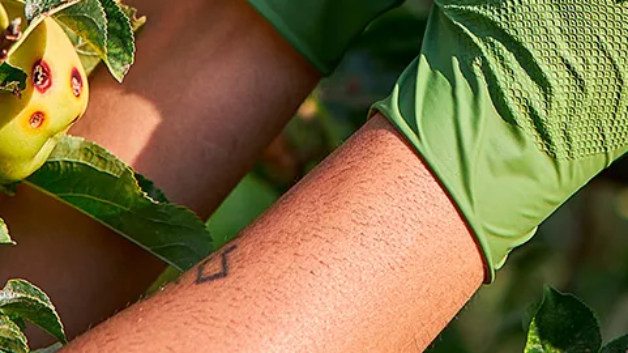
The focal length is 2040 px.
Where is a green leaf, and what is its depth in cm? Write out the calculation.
Location: (122, 201)
Endpoints: (48, 157), (208, 254)
Size in the image = sqrt((208 - 48)**2 + (254 - 157)**2) = 187 px
Physical size ~ 6.6 cm
Depth = focal length * physical size / size in the image = 2040 * 6.6 / 187 = 72.0 cm
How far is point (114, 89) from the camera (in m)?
0.783
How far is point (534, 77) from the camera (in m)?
0.707
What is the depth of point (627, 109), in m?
0.715
